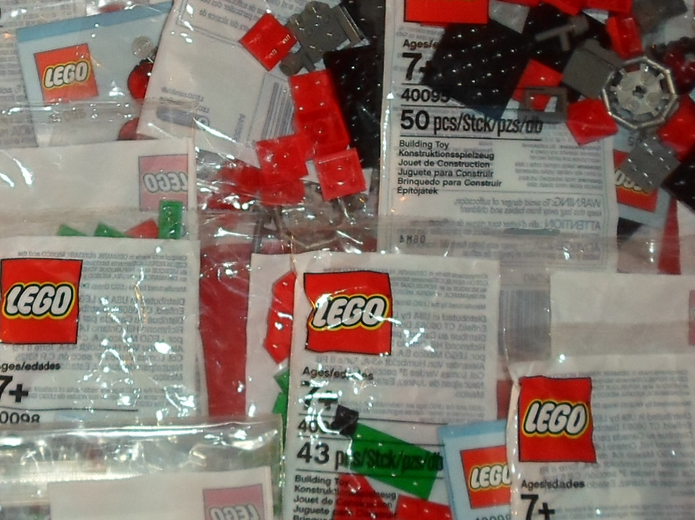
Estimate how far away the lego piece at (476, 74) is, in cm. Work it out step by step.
Edges: (437, 43), (518, 84)
Real size ≈ 3.3 cm
Size in the image = sqrt((518 - 437)^2 + (84 - 43)^2) = 91 px
Focal length ≈ 1340 px
Depth = focal length * real size / size in the image = 1340 * 3.3 / 91 = 48.6 cm
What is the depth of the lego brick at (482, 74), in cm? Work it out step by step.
Edges: (436, 45), (518, 85)
Real size ≈ 3.4 cm
Size in the image = sqrt((518 - 436)^2 + (85 - 45)^2) = 91 px
Depth = focal length * real size / size in the image = 1340 * 3.4 / 91 = 50.1 cm
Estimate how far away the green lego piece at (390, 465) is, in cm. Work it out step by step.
Edges: (351, 444), (436, 477)
Real size ≈ 3.2 cm
Size in the image = sqrt((436 - 351)^2 + (477 - 444)^2) = 91 px
Depth = focal length * real size / size in the image = 1340 * 3.2 / 91 = 47.1 cm
